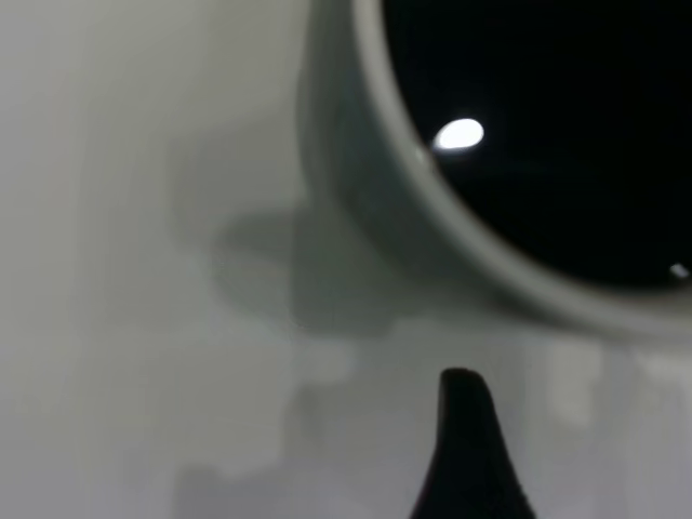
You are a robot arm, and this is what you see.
1. Taking depth into account, what's the distance between the spot at (243, 359) and the spot at (71, 475)?
1. 5.7 centimeters
2. 3.6 centimeters
1. 5.7 centimeters
2. Tell me the distance from the viewpoint to the spot at (111, 241).
1. 10.2 centimeters
2. 17.9 centimeters
2. 17.9 centimeters
3. Where along the depth axis is the spot at (243, 418), counting from the camera?
1. 18.2 centimeters
2. 33.7 centimeters
1. 18.2 centimeters
4. Estimate the camera's range to the spot at (184, 498).
1. 40.3 centimeters
2. 18.4 centimeters
3. 8.4 centimeters
2. 18.4 centimeters
5. From the camera's point of view, is the spot at (20, 69) more than 9 centimeters away?
1. Yes
2. No
1. Yes
6. What's the distance from my viewpoint to the spot at (243, 359)?
1. 39.5 centimeters
2. 18.1 centimeters
3. 86.2 centimeters
2. 18.1 centimeters
